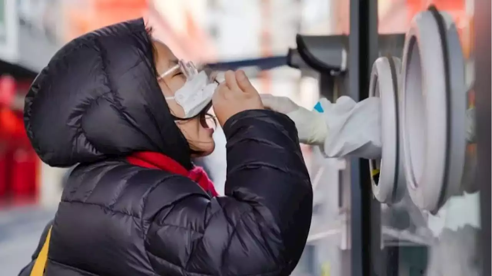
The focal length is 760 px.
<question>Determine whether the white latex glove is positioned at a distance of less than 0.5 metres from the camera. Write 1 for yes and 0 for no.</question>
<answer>0</answer>
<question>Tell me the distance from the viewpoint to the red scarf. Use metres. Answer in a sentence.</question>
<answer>That's 1.177 metres.</answer>
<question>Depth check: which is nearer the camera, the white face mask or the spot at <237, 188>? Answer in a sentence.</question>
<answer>The spot at <237, 188> is nearer.</answer>
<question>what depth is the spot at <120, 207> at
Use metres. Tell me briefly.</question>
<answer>1.068 metres or so.</answer>
